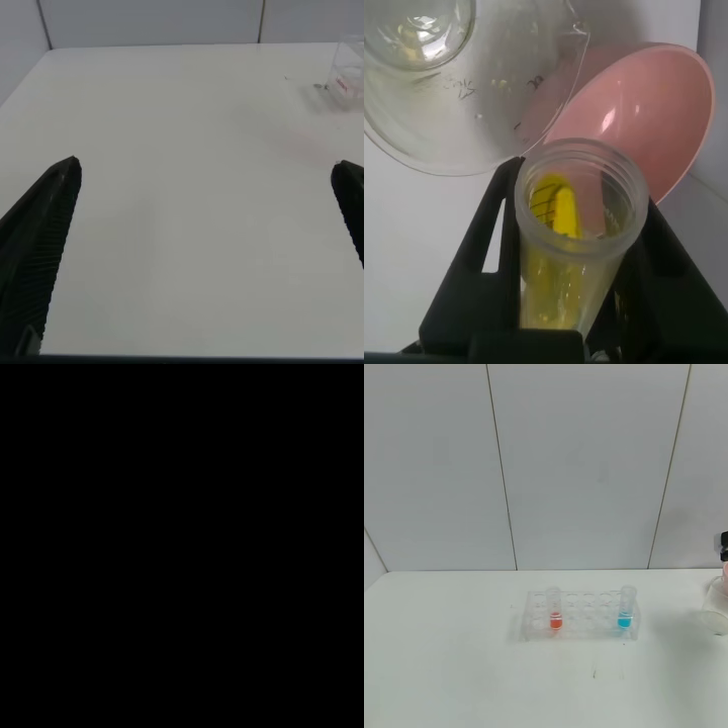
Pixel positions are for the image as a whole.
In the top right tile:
The camera is separated from point <460, 198> by 27 centimeters.
When point <464, 49> and point <434, 224> are compared by distance to the camera, the closer is point <464, 49>.
Point <595, 102> sits 26 centimeters from the camera.
The distance of point <603, 138> from point <460, 198> is about 13 centimeters.
Comparing how far point <603, 138> and point <412, 326> are from the camera, the farther is point <412, 326>.
